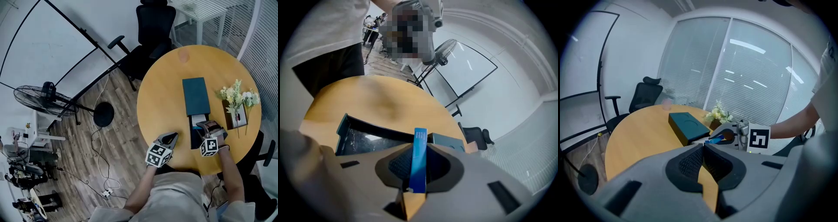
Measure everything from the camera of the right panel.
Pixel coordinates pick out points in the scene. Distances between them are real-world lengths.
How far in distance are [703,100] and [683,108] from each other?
313 millimetres

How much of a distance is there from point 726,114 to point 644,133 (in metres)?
0.517

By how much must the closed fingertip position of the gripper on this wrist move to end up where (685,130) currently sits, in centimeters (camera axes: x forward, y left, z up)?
(19.0, 7.4, -4.0)

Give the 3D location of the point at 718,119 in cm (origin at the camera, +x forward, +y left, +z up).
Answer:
(45.2, -13.1, -6.6)

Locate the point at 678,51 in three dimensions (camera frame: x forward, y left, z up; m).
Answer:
(0.842, 0.357, 1.001)

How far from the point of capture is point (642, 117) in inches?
14.13

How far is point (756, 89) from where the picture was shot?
0.638m

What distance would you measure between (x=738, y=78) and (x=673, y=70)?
0.989 m

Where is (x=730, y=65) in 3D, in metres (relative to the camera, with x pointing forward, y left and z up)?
(0.680, -0.383, 0.569)

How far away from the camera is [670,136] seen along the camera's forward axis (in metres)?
0.317

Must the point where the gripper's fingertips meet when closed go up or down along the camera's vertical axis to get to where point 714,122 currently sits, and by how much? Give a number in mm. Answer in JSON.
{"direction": "down", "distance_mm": 31}

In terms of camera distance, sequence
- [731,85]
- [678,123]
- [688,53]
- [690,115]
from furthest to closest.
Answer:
[688,53] > [731,85] > [690,115] > [678,123]

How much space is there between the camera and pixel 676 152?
0.225 feet

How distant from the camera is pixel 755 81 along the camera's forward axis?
2.030 ft

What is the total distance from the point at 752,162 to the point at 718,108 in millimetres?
450

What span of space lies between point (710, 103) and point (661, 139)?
722 mm

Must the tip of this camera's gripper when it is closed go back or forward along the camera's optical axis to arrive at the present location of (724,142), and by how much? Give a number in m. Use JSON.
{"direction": "forward", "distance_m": 0.111}

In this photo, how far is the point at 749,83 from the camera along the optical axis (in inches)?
25.86

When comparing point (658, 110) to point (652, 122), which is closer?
point (652, 122)

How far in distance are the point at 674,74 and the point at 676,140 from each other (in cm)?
104.2

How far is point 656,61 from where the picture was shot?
3.088 feet

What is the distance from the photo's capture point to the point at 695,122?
15.69 inches

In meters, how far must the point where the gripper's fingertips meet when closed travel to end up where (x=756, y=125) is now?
0.156

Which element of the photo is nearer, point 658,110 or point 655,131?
point 655,131

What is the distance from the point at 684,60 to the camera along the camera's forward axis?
0.855 meters

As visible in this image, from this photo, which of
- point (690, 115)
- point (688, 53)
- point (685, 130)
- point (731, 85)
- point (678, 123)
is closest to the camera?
point (685, 130)

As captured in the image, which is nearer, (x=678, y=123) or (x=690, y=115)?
(x=678, y=123)
